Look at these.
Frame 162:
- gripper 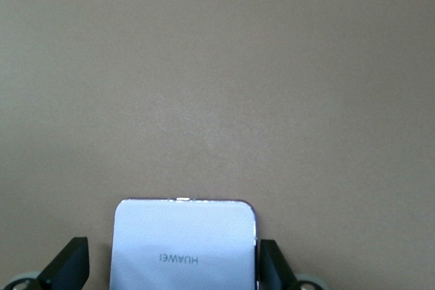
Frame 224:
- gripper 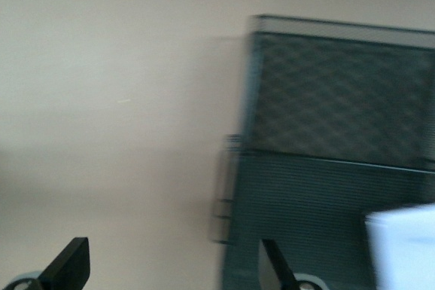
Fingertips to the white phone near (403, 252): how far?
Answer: Around 211 millimeters
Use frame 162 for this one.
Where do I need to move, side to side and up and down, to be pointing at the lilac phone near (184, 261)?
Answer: Right: 4 millimeters / down: 1 millimeter
